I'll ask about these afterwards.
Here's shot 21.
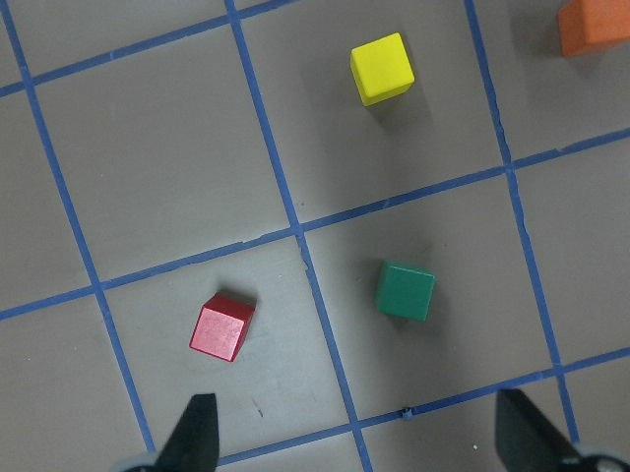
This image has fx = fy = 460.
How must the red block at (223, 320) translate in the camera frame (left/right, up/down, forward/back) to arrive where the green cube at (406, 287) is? Right 7.3in; up 1.3in; back 0.3in.
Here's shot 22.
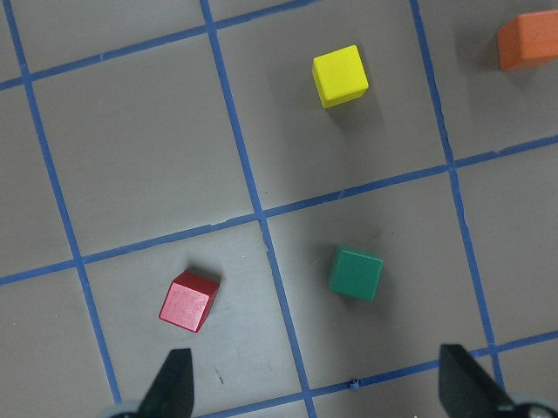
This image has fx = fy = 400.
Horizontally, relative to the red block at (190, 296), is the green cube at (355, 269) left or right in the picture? Right.
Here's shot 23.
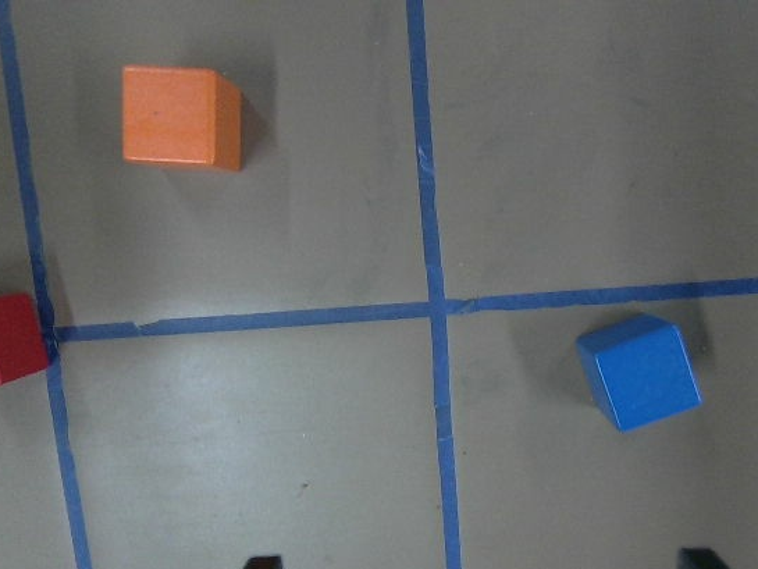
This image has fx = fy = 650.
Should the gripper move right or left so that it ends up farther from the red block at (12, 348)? Right.
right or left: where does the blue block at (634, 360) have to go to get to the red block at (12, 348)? Left.
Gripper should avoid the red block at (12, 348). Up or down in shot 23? Down.
